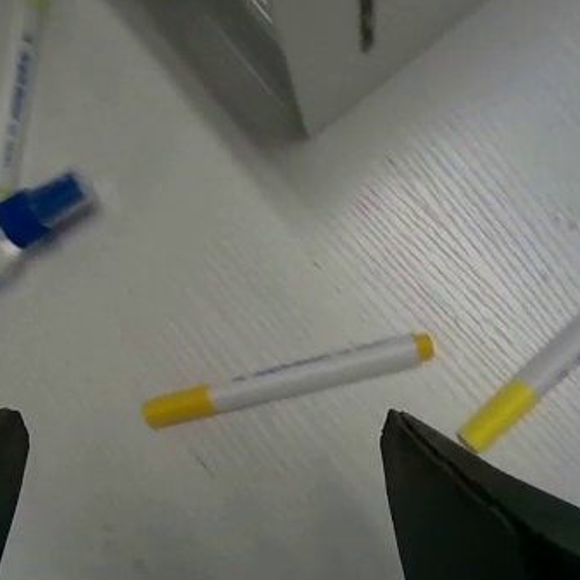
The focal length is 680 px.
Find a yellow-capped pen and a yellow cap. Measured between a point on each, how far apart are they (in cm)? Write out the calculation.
Yellow-capped pen: at (363, 361), depth ≈ 27.4 cm
Yellow cap: at (187, 404), depth ≈ 28.7 cm
Offset in the image plane ≈ 7.4 cm
Depth offset = 28.7 - 27.4 = 1.3 cm
Distance = √(offset in the image plane² + depth offset²) = √(7.4² + 1.3²) = 7.5 cm
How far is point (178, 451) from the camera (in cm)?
29.3
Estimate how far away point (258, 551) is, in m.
0.282
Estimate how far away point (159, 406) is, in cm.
29.0
